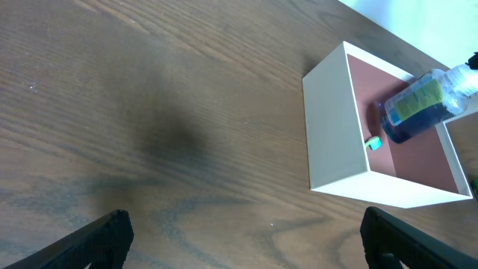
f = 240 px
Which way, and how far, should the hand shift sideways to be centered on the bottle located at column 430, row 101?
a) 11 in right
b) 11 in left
a) 11 in right
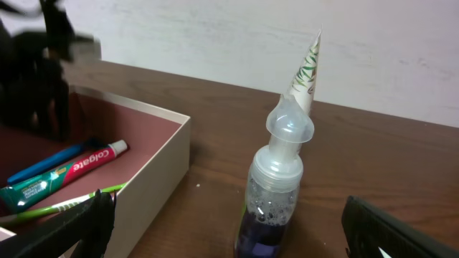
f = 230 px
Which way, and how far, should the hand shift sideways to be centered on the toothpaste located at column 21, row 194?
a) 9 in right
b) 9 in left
b) 9 in left
